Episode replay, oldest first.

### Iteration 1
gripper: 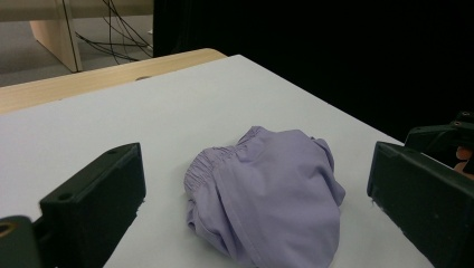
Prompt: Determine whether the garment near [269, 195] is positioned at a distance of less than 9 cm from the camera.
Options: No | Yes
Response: No

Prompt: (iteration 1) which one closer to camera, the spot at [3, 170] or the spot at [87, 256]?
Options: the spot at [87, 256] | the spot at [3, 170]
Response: the spot at [87, 256]

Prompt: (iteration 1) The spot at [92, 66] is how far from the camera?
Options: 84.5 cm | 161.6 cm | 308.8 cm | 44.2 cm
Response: 161.6 cm


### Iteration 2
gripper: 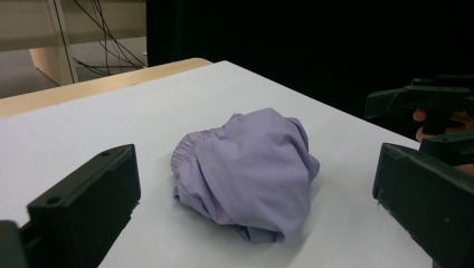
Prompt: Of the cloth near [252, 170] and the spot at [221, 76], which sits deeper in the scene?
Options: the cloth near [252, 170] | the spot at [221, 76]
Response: the spot at [221, 76]

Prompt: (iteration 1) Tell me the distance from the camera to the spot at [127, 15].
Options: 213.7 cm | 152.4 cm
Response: 152.4 cm

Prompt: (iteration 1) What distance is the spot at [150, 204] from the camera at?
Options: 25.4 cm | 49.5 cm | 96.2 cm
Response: 25.4 cm

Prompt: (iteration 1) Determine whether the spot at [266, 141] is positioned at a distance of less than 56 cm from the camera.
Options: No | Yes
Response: Yes

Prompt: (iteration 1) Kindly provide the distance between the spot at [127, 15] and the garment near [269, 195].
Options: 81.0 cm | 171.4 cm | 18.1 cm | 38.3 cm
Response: 171.4 cm

